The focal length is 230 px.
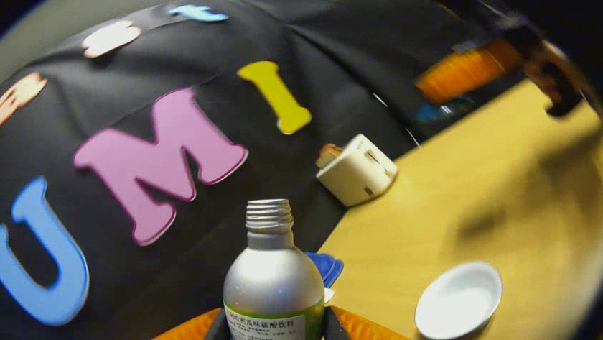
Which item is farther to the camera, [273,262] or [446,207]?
[446,207]

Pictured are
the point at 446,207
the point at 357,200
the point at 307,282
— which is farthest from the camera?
the point at 357,200

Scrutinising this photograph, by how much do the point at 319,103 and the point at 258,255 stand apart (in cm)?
83.7

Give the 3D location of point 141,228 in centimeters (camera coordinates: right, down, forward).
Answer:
(-27.8, 10.6, 32.2)

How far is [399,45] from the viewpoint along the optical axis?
697mm

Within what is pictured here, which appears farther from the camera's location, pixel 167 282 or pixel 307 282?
pixel 167 282

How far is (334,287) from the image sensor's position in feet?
1.064

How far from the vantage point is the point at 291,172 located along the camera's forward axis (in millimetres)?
613

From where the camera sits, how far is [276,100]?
70.7 cm

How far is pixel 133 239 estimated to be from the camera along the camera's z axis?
0.999 ft

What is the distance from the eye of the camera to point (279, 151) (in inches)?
24.29

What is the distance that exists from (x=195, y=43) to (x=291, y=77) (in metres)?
0.376

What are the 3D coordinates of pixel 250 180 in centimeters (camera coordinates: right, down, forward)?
(-11.6, 2.5, 51.8)

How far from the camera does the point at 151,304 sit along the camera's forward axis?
0.268 m

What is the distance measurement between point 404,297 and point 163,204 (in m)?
0.414

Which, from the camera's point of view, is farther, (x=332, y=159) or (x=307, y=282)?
(x=332, y=159)

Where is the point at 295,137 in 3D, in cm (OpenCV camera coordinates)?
(-1.7, -10.9, 68.3)

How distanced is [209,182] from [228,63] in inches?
18.39

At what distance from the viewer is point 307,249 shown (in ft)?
1.803

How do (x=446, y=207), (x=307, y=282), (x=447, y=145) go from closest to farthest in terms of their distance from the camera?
(x=307, y=282) < (x=446, y=207) < (x=447, y=145)

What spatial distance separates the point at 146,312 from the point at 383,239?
442 mm

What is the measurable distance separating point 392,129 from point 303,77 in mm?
501

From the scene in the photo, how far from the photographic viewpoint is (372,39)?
76.3cm
